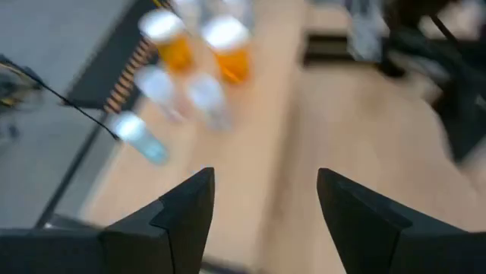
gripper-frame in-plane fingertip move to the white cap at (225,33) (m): left: 0.03, up: 0.07
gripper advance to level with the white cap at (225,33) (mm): 192
